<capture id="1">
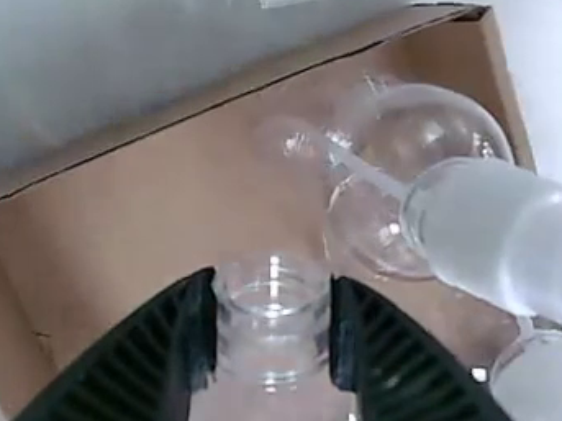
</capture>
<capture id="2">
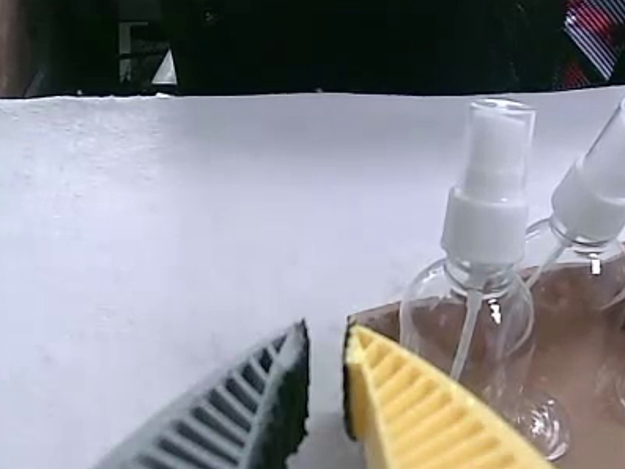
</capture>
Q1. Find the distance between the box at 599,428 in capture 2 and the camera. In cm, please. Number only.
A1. 29

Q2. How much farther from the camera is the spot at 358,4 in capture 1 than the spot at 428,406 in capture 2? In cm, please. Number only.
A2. 13

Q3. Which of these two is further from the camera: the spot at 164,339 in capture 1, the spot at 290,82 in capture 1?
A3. spot at 290,82 in capture 1

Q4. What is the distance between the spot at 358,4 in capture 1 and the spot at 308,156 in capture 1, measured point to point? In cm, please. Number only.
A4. 5

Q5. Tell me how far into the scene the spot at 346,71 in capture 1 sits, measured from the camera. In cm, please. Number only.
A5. 23

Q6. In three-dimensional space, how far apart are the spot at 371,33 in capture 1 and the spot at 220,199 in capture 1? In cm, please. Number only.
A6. 7

